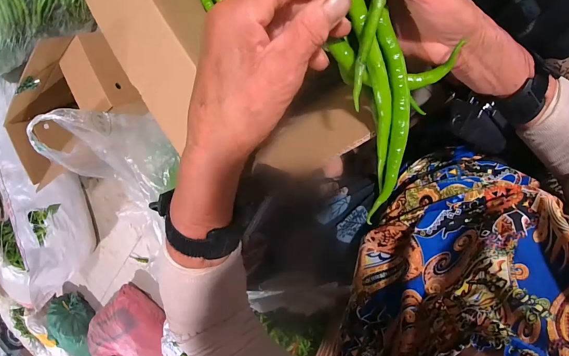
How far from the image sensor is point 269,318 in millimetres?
867

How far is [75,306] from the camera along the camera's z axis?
55.93 inches

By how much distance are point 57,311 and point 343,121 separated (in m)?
1.982

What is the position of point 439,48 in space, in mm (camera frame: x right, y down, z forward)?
(118, -94, 206)

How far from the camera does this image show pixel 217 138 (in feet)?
0.558

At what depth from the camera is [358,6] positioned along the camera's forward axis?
189 millimetres

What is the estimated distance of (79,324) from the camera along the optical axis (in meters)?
1.395

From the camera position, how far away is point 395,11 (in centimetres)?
21.1

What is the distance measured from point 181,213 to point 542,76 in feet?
1.000

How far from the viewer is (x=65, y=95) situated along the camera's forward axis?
2.022 feet

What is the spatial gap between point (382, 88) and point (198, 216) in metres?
0.156

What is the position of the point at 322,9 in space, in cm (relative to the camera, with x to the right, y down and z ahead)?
(2.1, -9.4, 16.0)

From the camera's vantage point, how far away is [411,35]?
0.214 m

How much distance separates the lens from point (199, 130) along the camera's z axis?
17.1 centimetres

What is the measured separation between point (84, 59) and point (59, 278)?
825mm

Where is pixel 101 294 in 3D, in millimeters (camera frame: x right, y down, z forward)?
(-956, 651, 1410)
